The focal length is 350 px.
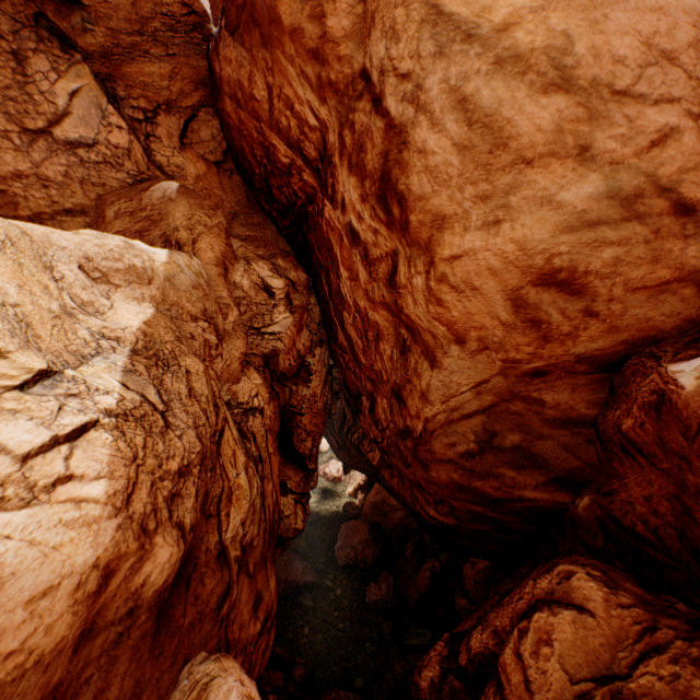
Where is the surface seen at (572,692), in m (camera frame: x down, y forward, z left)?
(6.15, 6.28, -3.99)

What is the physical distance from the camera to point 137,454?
5539 millimetres

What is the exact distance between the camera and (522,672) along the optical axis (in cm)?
678

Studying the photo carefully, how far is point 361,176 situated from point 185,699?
11333mm

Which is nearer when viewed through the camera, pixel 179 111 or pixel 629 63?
pixel 629 63

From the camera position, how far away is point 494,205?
26.1 ft

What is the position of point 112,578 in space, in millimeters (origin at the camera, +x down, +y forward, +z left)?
(3097, 4754, 3231)

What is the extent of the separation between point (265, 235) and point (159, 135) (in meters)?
5.60

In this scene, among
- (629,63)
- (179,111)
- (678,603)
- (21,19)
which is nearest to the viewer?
(629,63)

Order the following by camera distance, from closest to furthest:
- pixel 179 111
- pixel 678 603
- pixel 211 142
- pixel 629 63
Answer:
1. pixel 629 63
2. pixel 678 603
3. pixel 179 111
4. pixel 211 142

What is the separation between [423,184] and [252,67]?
8.87 metres

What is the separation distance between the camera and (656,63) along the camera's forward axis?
6.93 metres

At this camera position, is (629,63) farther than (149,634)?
Yes

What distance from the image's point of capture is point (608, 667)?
21.3ft

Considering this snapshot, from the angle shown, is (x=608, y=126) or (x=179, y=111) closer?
(x=608, y=126)

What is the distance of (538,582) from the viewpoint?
805cm

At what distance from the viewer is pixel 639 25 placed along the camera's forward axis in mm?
6711

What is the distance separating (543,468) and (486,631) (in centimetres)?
440

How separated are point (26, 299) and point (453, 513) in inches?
531

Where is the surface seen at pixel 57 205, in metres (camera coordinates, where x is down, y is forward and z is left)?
(-4.67, 11.28, 9.43)

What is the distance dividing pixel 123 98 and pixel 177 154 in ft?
7.59

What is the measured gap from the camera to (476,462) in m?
10.7

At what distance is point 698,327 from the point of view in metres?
8.23
